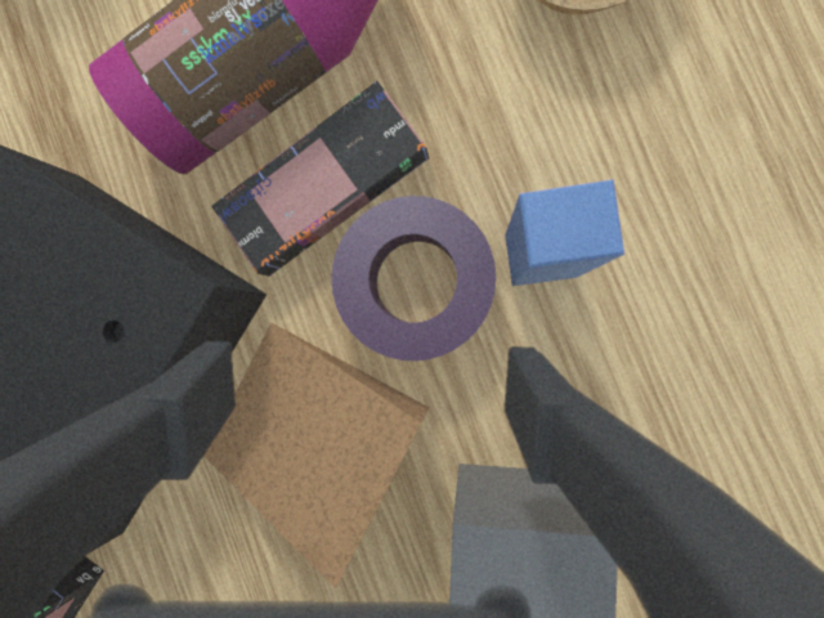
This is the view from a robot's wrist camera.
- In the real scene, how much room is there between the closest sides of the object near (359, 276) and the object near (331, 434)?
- 1.1 cm
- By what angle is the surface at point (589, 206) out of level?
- 0°
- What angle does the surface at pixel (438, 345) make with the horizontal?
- 0°
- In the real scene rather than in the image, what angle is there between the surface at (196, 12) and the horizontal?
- 7°
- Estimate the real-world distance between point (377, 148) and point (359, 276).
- 4.9 cm
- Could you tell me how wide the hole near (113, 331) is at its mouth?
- 0.8 cm
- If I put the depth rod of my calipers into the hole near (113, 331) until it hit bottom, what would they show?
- 0.6 cm
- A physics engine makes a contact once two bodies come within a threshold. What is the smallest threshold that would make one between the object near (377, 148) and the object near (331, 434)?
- 1.8 cm
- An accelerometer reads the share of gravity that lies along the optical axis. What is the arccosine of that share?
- 7°
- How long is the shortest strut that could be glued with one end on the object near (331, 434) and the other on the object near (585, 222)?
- 5.7 cm
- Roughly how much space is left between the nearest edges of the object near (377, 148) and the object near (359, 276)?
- 0.7 cm
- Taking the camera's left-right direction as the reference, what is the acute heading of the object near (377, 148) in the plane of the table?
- 35°
